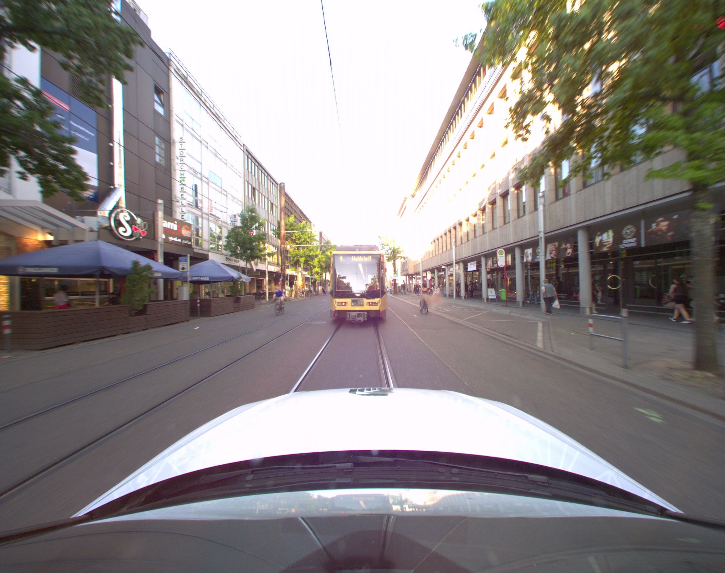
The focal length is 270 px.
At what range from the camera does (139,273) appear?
9.80 m

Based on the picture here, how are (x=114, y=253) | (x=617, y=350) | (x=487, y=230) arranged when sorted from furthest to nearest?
(x=487, y=230)
(x=114, y=253)
(x=617, y=350)

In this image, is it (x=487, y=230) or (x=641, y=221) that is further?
(x=487, y=230)

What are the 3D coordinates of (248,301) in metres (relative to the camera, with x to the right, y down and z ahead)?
(-8.49, 1.19, 19.39)

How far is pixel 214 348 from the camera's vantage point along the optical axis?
23.8 feet

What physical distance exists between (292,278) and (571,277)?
37349mm

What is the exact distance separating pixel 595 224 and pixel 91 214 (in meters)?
23.5

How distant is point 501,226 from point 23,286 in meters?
24.4

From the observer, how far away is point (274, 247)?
40.1m

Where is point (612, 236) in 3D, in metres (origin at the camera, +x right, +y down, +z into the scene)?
(9.53, -1.87, 10.54)

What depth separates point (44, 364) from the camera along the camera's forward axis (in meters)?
5.80

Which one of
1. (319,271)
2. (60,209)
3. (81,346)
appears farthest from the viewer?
(319,271)

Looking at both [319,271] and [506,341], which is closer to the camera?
[506,341]

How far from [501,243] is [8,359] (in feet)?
71.2

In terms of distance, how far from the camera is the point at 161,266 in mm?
11931

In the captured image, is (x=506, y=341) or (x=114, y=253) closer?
(x=506, y=341)

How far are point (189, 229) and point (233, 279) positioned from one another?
427cm

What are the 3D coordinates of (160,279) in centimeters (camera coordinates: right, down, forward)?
(-968, -27, 1267)

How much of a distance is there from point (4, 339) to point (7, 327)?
1.14m

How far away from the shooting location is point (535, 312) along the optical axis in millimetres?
13256

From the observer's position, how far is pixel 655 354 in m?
5.82

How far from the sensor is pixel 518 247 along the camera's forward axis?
16965 mm

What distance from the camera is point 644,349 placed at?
6221mm
